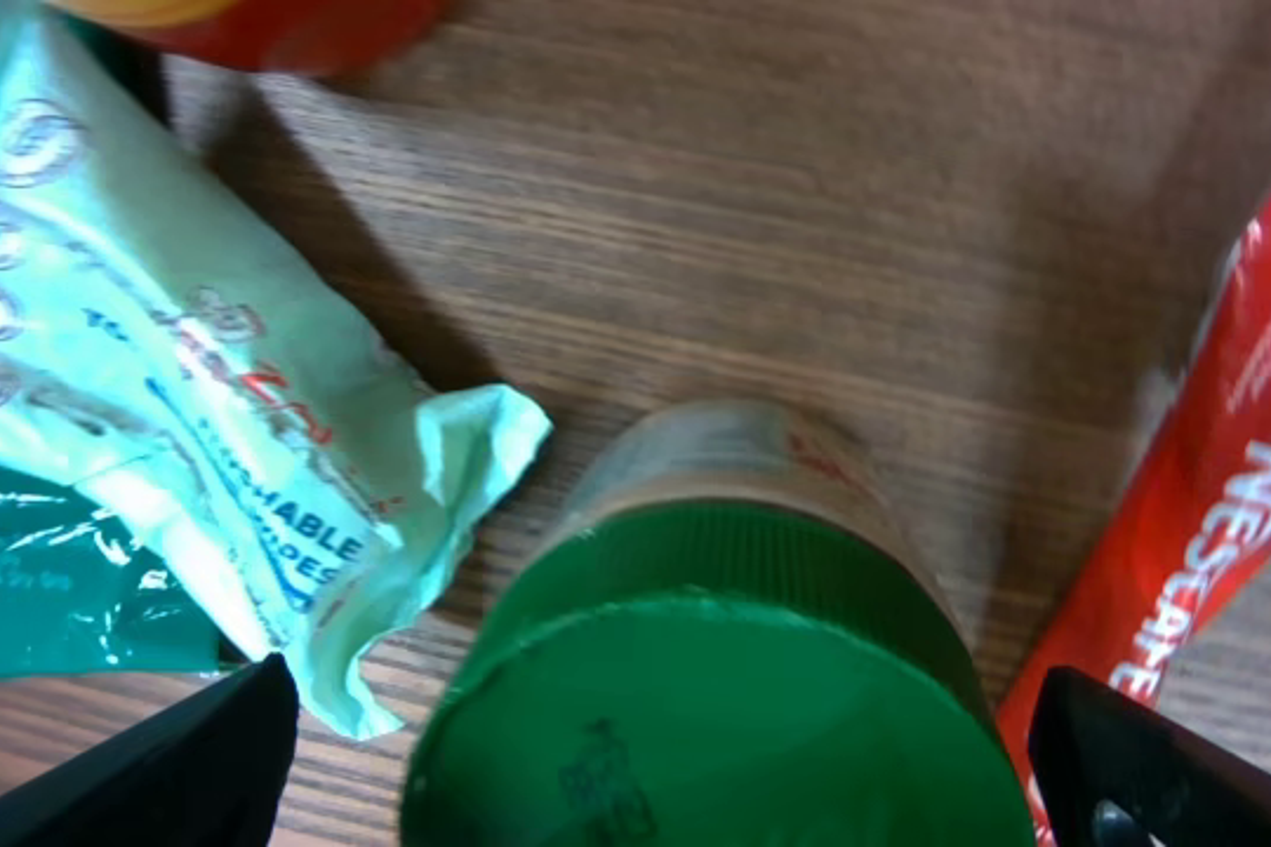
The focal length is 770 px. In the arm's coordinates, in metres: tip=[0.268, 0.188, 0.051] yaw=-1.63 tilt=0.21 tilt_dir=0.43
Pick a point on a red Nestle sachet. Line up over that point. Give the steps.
Red Nestle sachet: pixel (1248, 474)
Spot straight below the gripper: (661, 701)
Error right in the image: about 0.082 m
Error up in the image: about 0.023 m
Image right, in the arm's axes = (cos(yaw), sin(yaw)) = (cos(-1.63), sin(-1.63)) = (-0.059, -0.998)
Image up, in the arm's axes = (-sin(yaw), cos(yaw)) = (0.998, -0.059)
Move = error right * image right + error up * image up = 0.082 * (-0.059, -0.998) + 0.023 * (0.998, -0.059) = (0.018, -0.083) m
New position = tip + move = (0.268, 0.188) + (0.018, -0.083) = (0.286, 0.105) m
Length of the move = sqrt(0.018^2 + (-0.083)^2) = 0.085 m
Lined up before moving (within 0.02 m)? 0.085 >= 0.02, so no
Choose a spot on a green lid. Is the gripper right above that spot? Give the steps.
Green lid: pixel (719, 709)
Spot straight below the gripper: (661, 701)
Error right in the image: about 0.008 m
Error up in the image: about 0.016 m
Image right, in the arm's axes = (cos(yaw), sin(yaw)) = (cos(-1.63), sin(-1.63)) = (-0.059, -0.998)
Image up, in the arm's axes = (-sin(yaw), cos(yaw)) = (0.998, -0.059)
Move = error right * image right + error up * image up = 0.008 * (-0.059, -0.998) + 0.016 * (0.998, -0.059) = (0.015, -0.009) m
New position = tip + move = (0.268, 0.188) + (0.015, -0.009) = (0.283, 0.179) m
Length of the move = sqrt(0.015^2 + (-0.009)^2) = 0.017 m
Lined up (within 0.02 m)? 0.017 < 0.02, so yes
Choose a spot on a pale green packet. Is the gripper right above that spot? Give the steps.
Pale green packet: pixel (180, 401)
Spot straight below the gripper: (661, 701)
Error right in the image: about -0.080 m
Error up in the image: about 0.030 m
Image right, in the arm's axes = (cos(yaw), sin(yaw)) = (cos(-1.63), sin(-1.63)) = (-0.059, -0.998)
Image up, in the arm's axes = (-sin(yaw), cos(yaw)) = (0.998, -0.059)
Move = error right * image right + error up * image up = -0.080 * (-0.059, -0.998) + 0.030 * (0.998, -0.059) = (0.035, 0.078) m
New position = tip + move = (0.268, 0.188) + (0.035, 0.078) = (0.303, 0.266) m
Length of the move = sqrt(0.035^2 + 0.078^2) = 0.085 m
Lined up (within 0.02 m)? 0.085 >= 0.02, so no
